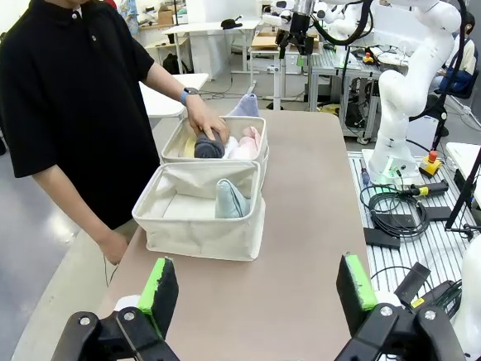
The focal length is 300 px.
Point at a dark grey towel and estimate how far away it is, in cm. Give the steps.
Location: (207, 150)
Edge pixels: (195, 145), (223, 144)
Size in the image = sqrt((223 - 195)^2 + (145 - 144)^2) = 28 px
Physical size: about 8.0 cm
Distance from the camera = focal length * physical size / size in the image = 300 * 8.0 / 28 = 85.7 cm
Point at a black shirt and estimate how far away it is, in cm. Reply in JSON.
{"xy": [71, 68], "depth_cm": 59.1}
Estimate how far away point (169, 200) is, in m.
0.831
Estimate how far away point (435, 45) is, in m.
0.760
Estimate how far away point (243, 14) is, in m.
4.023
